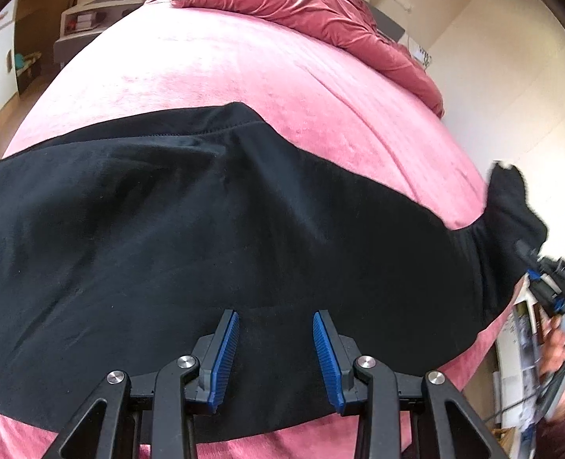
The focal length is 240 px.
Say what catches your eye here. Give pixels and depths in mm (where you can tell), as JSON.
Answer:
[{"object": "darker pink duvet", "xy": [320, 11]}, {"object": "pink bed", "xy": [241, 70], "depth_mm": 293}]

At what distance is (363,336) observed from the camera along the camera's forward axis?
0.528 feet

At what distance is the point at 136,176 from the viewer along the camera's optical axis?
146mm

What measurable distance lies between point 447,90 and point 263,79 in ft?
7.006

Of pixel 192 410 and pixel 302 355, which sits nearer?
pixel 192 410

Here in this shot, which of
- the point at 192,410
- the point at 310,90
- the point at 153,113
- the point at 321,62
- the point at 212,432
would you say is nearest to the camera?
the point at 192,410

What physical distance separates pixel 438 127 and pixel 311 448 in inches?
47.91

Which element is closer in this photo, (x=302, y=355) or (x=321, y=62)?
(x=302, y=355)

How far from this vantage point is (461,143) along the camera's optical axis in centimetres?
143.5

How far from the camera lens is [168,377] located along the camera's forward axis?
6.0cm

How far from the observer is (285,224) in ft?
0.559

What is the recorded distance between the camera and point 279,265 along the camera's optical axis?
0.516 feet

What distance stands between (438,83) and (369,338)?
2.393 metres

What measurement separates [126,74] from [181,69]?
0.242ft

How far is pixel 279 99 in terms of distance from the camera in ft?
0.916

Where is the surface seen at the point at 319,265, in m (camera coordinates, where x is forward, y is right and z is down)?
(0.168, 0.026, 0.025)

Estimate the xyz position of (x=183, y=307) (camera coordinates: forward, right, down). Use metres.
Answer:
(0.122, -0.055, 0.042)

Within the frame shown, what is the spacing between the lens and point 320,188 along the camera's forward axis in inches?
7.91
